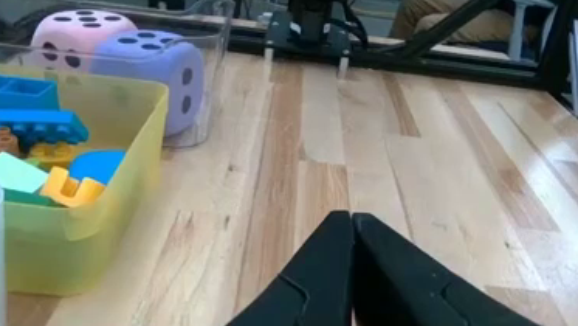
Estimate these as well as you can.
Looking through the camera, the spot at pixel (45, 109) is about 0.397 m away.
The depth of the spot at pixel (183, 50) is 0.442 m.
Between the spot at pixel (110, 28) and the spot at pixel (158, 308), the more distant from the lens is the spot at pixel (110, 28).
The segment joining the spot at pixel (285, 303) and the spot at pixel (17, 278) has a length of 0.277 m.
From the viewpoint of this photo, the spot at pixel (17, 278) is 0.292 m away.
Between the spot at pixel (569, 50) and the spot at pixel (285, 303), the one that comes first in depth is the spot at pixel (285, 303).
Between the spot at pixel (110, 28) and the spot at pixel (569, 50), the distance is 0.610 m.
